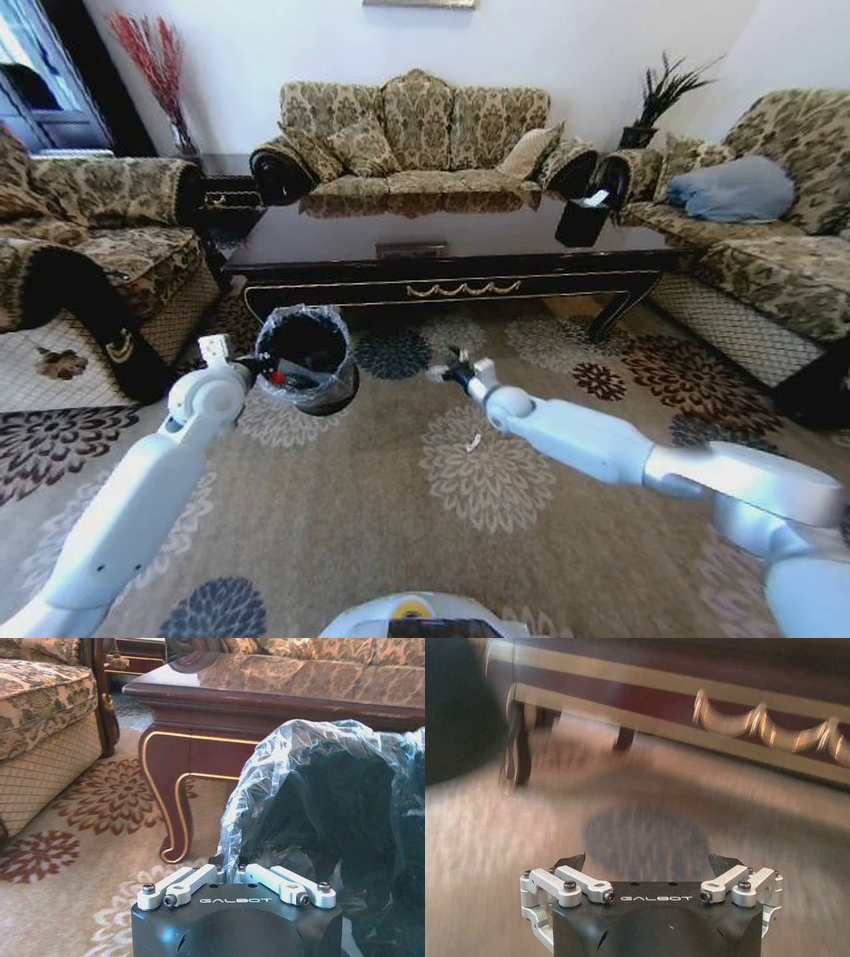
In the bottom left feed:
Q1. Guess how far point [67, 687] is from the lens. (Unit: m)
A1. Around 0.805 metres

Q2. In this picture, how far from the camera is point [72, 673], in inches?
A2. Around 33.8 inches

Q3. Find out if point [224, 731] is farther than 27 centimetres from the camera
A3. Yes

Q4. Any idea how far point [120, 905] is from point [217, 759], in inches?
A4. Around 18.1 inches

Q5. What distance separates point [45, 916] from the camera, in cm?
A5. Around 64.6 centimetres

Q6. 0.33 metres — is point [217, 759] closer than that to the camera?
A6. No

